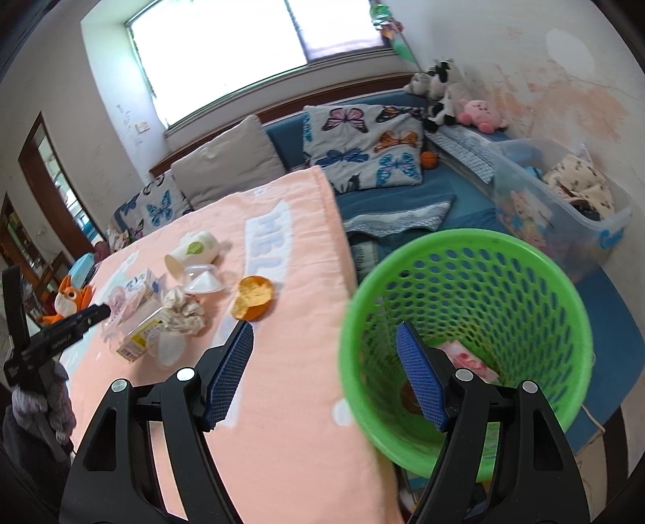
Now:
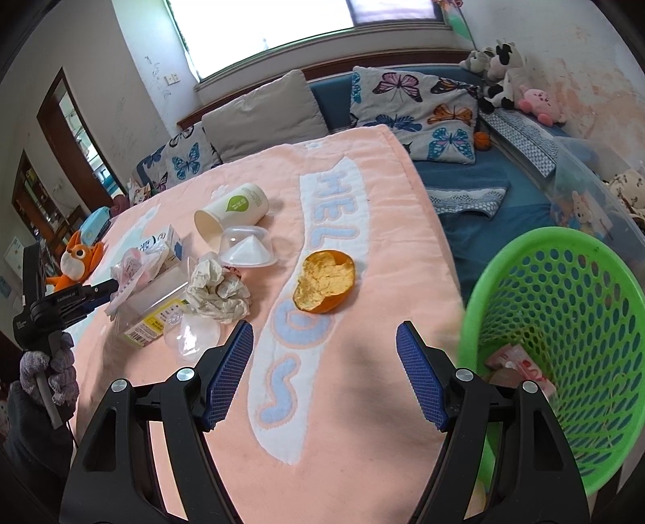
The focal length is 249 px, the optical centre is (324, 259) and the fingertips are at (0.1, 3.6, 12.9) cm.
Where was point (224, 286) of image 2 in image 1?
[186, 307]
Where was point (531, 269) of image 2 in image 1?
[431, 270]
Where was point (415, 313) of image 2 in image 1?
[313, 314]
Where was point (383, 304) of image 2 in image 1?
[292, 310]
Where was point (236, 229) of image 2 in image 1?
[194, 267]
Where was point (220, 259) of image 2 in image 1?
[183, 289]
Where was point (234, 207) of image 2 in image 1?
[192, 251]
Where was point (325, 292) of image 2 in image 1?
[251, 305]
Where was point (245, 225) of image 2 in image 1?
[201, 264]
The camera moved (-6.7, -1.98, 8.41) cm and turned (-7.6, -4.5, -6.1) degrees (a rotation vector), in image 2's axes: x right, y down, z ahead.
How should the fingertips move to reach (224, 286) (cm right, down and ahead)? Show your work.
In image 1: (186, 307)
Lens distortion: too large to triangulate
Depth by eye ≈ 21.2 cm
Right of the camera ≈ -9.1 cm
Down from the camera ≈ 2.4 cm
From the fingertips = (right, down, depth) - fingertips = (-9.1, 2.4, 21.2) - (0.1, 3.6, 12.9) = (-9.2, -1.2, 8.3) cm
If I closed now, would that point be between the fingertips? no
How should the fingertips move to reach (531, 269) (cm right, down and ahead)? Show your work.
In image 1: (431, 270)
Lens distortion: too large to triangulate
Depth by eye ≈ 20.8 cm
Right of the camera ≈ 23.3 cm
Down from the camera ≈ 1.0 cm
From the fingertips = (right, down, depth) - fingertips = (23.3, 1.0, 20.8) - (0.1, 3.6, 12.9) = (23.2, -2.6, 7.9) cm
If I closed now, would that point be between the fingertips? no
